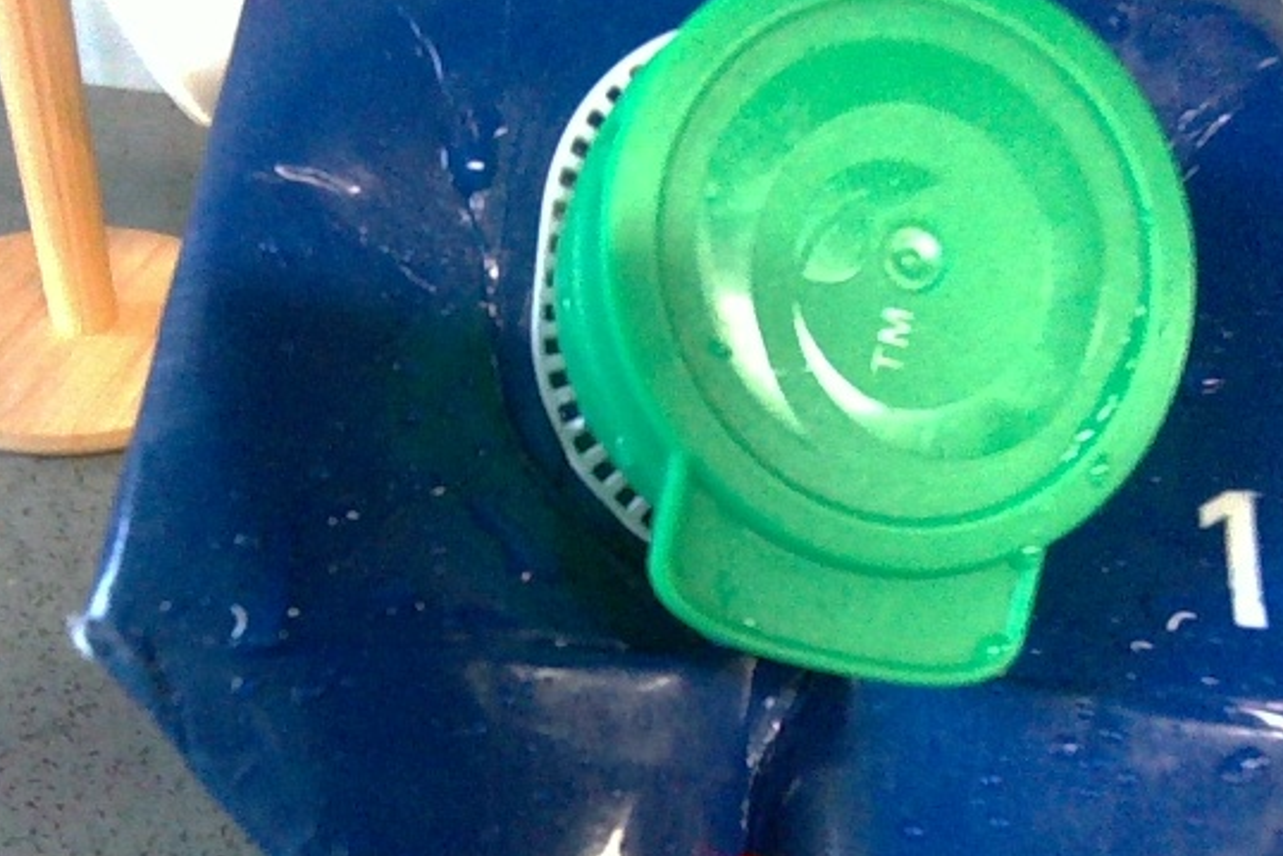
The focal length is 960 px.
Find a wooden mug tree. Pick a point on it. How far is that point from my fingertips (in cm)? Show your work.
Where the fingertips would meet: at (621, 691), depth ~ 10.2 cm
Wooden mug tree: at (17, 344), depth ~ 32.2 cm
Forward = object depth - fingertip depth = 32.2 - 10.2 = 22.0 cm
Right of the fingertips ~ -18.6 cm
Down from the fingertips ~ -7.1 cm
Total distance = sqrt(forward**2 + right**2 + down**2) = sqrt(22.0**2 + (-18.6)**2 + (-7.1)**2) = 29.7 cm
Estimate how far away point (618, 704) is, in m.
0.062
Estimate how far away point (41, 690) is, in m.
0.243
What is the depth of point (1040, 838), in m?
0.060
